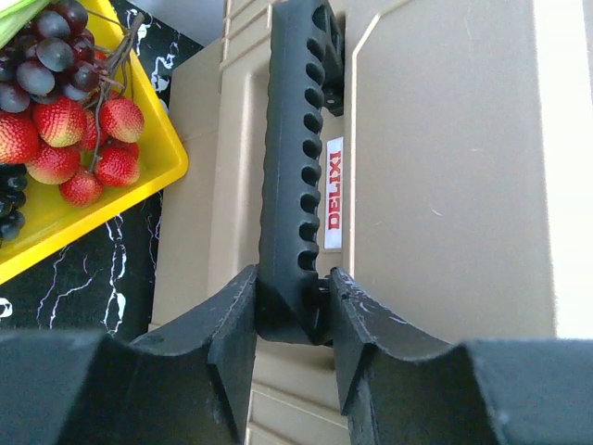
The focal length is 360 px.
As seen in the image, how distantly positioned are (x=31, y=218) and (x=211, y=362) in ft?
1.061

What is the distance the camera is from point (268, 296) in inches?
5.14

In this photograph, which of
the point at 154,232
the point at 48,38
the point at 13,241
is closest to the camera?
the point at 48,38

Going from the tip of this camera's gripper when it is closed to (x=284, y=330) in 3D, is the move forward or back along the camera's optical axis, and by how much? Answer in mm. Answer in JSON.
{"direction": "back", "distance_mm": 20}

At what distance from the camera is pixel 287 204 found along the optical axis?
135 mm

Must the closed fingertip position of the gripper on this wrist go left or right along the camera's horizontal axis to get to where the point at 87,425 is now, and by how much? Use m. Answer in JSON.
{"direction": "left", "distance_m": 0.021}

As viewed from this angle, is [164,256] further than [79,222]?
Yes

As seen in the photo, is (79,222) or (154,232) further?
(154,232)

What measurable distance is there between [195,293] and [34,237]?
145 millimetres

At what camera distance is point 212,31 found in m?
0.461

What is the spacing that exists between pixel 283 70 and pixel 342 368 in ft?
0.375

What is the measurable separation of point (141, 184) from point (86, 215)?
64mm

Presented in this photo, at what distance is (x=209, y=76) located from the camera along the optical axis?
390mm

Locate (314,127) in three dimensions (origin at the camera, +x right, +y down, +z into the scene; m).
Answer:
(0.007, -0.041, 0.150)

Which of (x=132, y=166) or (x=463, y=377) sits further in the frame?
(x=132, y=166)

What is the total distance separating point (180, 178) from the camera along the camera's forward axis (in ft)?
1.328

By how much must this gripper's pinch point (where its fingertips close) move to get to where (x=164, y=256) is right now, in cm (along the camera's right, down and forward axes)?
(-14.7, 1.5, 25.3)

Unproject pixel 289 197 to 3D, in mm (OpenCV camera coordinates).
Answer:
(-3, -11, 135)

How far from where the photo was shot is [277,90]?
0.147 meters

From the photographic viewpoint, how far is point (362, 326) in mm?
83

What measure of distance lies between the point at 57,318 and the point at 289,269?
1.008ft

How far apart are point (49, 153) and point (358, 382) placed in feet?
1.032

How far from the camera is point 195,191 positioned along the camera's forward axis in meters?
0.380

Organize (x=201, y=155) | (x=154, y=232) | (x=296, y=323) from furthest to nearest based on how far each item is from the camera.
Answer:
1. (x=154, y=232)
2. (x=201, y=155)
3. (x=296, y=323)

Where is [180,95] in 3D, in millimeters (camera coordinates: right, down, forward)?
(-140, -154, 427)

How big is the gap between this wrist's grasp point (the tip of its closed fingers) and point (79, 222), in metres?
0.240

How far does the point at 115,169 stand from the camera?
332 mm
